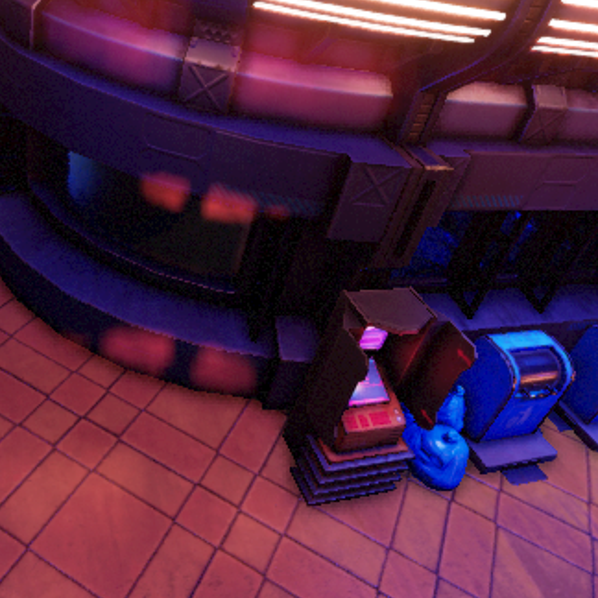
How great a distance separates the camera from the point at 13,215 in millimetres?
6762

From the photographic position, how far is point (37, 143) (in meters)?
6.75

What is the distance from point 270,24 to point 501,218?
3796 mm

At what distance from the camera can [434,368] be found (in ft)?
18.4

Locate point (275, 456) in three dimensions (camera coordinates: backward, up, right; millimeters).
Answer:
(-6119, -1583, -286)

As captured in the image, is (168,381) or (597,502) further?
(597,502)

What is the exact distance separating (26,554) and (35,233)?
11.9 ft

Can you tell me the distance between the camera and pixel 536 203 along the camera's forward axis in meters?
6.63

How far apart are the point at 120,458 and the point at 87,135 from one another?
304 centimetres

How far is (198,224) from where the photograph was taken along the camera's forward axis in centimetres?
607

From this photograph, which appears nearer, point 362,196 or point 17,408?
point 362,196

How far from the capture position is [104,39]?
4.79m

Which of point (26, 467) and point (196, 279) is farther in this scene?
point (196, 279)

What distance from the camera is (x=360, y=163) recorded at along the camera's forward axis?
4856 millimetres

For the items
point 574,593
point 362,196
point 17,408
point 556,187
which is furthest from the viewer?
point 556,187

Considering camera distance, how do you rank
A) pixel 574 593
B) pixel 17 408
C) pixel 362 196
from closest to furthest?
1. pixel 362 196
2. pixel 17 408
3. pixel 574 593

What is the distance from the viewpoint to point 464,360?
530 cm

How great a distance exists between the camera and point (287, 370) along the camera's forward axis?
6.23 meters

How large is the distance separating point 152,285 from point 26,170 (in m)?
2.39

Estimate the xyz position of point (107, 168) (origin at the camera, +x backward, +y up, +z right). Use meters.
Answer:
(-6.01, 1.40, -2.06)

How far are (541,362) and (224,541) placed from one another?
3786 millimetres

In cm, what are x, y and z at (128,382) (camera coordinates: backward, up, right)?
(-624, -91, -188)

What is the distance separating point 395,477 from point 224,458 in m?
1.65
